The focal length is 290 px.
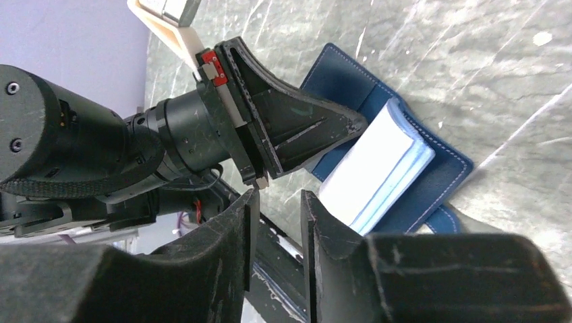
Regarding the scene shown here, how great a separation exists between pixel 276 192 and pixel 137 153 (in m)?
0.17

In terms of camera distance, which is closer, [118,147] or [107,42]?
[118,147]

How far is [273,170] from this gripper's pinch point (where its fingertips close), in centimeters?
6.6

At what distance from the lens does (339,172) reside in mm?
234

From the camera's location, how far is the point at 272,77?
200 mm

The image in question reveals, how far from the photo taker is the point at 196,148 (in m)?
0.20

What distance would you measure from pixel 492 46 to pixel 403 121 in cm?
6.7

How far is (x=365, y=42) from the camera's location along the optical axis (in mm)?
237

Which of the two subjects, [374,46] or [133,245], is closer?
[374,46]

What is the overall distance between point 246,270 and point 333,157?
161 millimetres

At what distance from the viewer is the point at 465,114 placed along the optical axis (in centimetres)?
18.9

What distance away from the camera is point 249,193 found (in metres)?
0.14

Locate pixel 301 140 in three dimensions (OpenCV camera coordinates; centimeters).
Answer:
(0.7, -1.4, 22.1)

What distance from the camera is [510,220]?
0.18 m

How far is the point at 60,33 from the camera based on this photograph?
0.51m

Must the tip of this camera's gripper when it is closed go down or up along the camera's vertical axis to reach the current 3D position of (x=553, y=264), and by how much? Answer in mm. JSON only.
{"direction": "down", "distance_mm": 40}

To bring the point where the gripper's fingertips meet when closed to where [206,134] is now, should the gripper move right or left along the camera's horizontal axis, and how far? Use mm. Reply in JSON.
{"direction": "left", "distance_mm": 51}

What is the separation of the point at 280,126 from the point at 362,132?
0.07 metres

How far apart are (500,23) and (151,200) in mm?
411

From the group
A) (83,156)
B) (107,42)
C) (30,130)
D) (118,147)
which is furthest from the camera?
(107,42)

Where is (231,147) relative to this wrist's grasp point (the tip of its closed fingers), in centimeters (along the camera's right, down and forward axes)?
(-3.3, -2.7, 4.3)

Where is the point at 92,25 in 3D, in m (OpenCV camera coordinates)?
(-0.365, -0.248, 0.530)

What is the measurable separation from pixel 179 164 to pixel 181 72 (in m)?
0.34

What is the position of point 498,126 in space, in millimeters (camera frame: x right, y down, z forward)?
(126, -21, 176)

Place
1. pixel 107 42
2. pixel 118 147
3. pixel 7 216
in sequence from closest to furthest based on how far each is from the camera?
pixel 118 147 < pixel 7 216 < pixel 107 42

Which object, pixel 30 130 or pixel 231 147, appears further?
pixel 231 147

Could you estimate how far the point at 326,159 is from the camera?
0.27 metres
